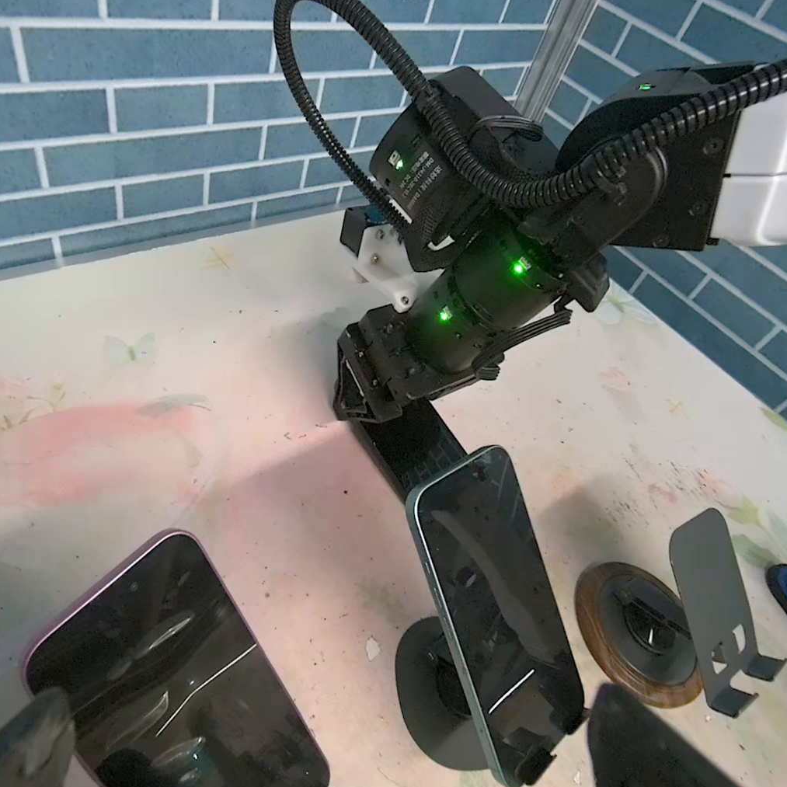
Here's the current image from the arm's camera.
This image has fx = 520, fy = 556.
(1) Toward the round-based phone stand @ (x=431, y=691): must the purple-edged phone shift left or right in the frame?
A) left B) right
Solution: B)
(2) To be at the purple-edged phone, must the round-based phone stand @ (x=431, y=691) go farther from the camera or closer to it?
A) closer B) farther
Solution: A)
